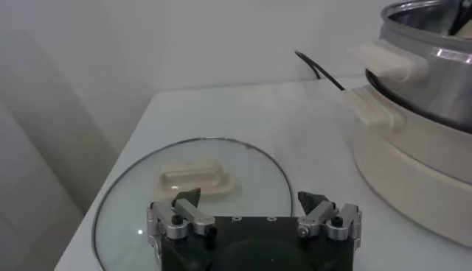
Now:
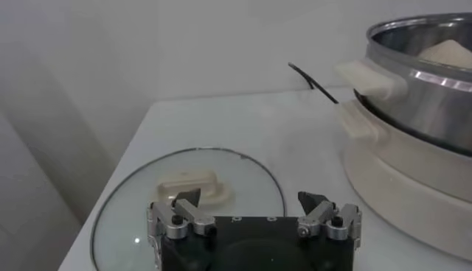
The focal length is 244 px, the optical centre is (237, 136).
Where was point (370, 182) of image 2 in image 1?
[382, 171]
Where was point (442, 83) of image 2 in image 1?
[467, 61]
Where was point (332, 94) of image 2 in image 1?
[340, 82]
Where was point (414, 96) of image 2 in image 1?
[435, 77]
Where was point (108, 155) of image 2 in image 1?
[110, 146]
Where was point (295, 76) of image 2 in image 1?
[300, 65]
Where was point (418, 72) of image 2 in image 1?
[440, 50]
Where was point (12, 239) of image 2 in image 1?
[15, 230]
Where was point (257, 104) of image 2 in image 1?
[261, 93]
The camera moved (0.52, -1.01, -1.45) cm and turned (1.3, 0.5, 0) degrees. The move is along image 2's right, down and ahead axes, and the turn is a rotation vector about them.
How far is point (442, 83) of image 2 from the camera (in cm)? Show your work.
In image 1: (467, 61)
Lens distortion: small
With the camera's turn undone = (467, 61) rotated by (-1.3, -0.5, 0) degrees = (462, 68)
Parallax in x = 462 − 442 = 20 px
Pixels from centre = 462 − 237 = 225 px
Depth = (focal length × move right − pixels from centre × move ahead) ÷ parallax = (244 × 0.52 − 225 × (-1.45)) ÷ 20 = (126.88 − (-326.25)) ÷ 20 = 453.13 ÷ 20 = 22.7 cm
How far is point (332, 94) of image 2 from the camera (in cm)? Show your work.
In image 1: (340, 82)
Lens distortion: small
With the camera's turn undone = (340, 82) rotated by (-1.3, -0.5, 0) degrees = (337, 88)
Parallax in y = 88 − 94 = -6 px, too small to triangulate
Estimated depth ≈ 67.0 cm
